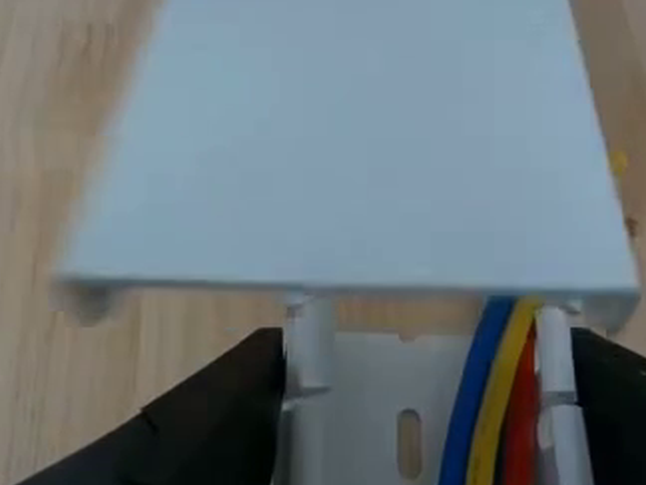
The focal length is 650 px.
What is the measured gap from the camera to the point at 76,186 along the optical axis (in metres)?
0.152

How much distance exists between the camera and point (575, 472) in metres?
0.087

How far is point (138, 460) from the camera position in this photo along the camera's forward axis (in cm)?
6.5

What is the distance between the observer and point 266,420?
0.296ft

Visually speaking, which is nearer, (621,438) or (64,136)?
(621,438)

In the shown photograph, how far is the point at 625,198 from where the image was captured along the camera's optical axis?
0.488 feet

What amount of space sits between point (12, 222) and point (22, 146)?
2.0 centimetres

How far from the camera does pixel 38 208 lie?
0.150m

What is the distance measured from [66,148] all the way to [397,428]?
3.96 inches

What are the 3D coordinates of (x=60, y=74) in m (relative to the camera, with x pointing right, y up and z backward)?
(-0.065, 0.042, -0.166)

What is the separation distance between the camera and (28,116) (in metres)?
0.161

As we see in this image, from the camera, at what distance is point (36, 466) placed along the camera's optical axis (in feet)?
0.414

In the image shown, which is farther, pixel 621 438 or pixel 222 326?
pixel 222 326

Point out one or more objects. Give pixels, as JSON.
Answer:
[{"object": "cables", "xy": [487, 462]}]

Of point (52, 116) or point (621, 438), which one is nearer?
point (621, 438)

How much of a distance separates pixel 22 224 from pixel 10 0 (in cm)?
6.8

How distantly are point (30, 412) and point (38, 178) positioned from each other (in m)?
0.054

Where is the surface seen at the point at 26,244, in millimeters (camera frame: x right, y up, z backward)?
(-64, 0, -146)
